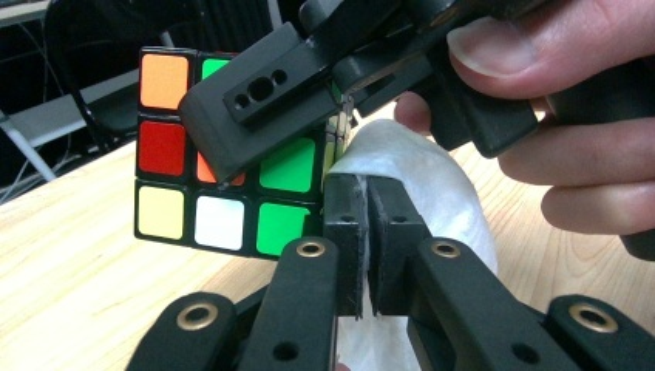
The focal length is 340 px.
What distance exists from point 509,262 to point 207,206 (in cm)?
19.0

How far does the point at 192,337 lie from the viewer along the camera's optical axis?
0.200ft

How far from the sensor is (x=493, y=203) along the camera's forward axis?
0.795 ft

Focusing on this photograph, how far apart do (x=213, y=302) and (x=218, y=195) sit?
24mm

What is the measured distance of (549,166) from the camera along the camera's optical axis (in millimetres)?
87

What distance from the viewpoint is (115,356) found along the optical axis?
19.5cm

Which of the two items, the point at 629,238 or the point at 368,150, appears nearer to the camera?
the point at 629,238

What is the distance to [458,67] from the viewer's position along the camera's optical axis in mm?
65

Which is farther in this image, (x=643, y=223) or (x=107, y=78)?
(x=107, y=78)

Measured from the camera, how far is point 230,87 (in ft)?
0.223

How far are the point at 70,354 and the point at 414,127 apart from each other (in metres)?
0.238

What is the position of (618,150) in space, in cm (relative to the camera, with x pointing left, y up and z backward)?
(-6.7, 0.8, -7.6)

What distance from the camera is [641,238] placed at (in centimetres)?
8.8

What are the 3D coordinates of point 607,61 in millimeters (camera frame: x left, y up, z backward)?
(-54, 24, -63)

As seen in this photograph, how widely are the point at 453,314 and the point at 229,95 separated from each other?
61 mm

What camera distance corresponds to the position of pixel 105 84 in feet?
4.915

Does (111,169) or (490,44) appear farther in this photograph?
(111,169)

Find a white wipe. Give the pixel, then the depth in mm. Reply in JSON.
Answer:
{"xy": [420, 173], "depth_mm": 123}
